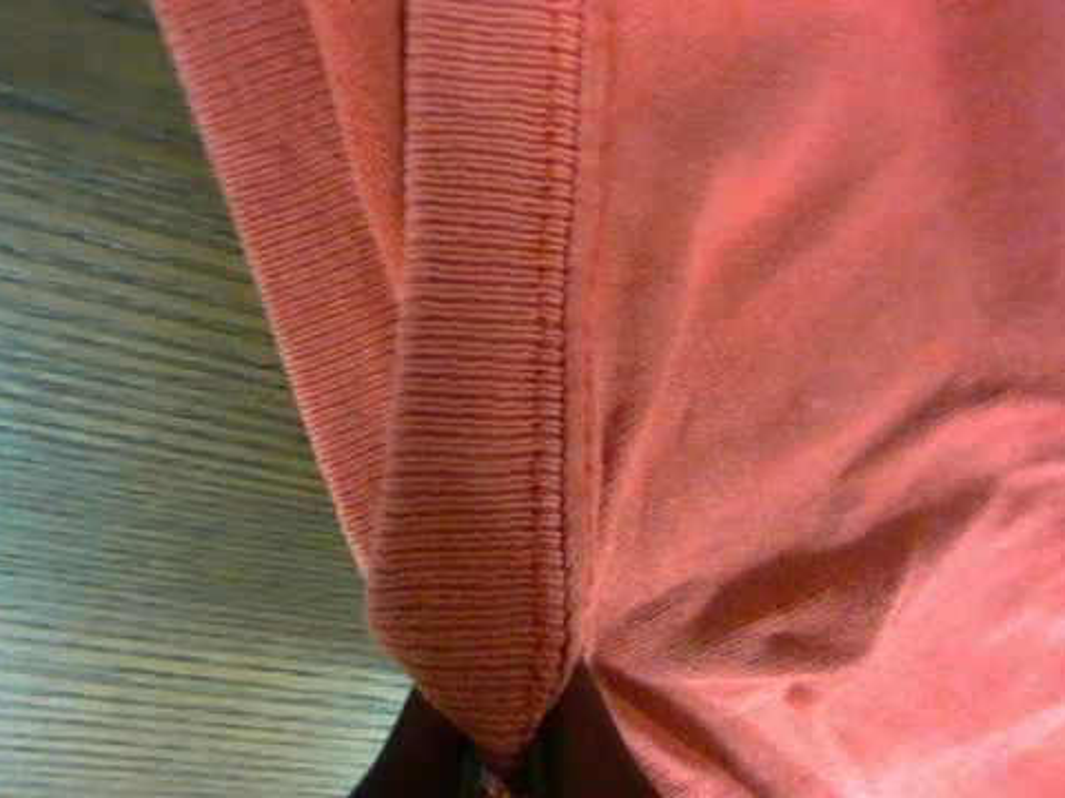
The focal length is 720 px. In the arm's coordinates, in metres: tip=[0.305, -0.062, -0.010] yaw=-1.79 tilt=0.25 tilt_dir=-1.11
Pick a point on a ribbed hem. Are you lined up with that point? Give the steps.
Ribbed hem: pixel (478, 488)
Going straight down, the gripper lands at: (501, 640)
Offset right in the picture ≈ -0.005 m
Offset up in the picture ≈ 0.028 m
Picture right, in the arm's axes = (cos(yaw), sin(yaw)) = (cos(-1.79), sin(-1.79)) = (-0.217, -0.976)
Picture up, in the arm's axes = (-sin(yaw), cos(yaw)) = (0.976, -0.217)
Move = offset right × picture right + offset up × picture up = -0.005 × (-0.217, -0.976) + 0.028 × (0.976, -0.217) = (0.028, -0.001) m
Target = tip + move = (0.305, -0.062) + (0.028, -0.001) = (0.333, -0.063) m
Distance to move = √(0.028² + (-0.001)²) = 0.028 m
Lined up (within 0.02 m)? 0.028 ≥ 0.02, so no
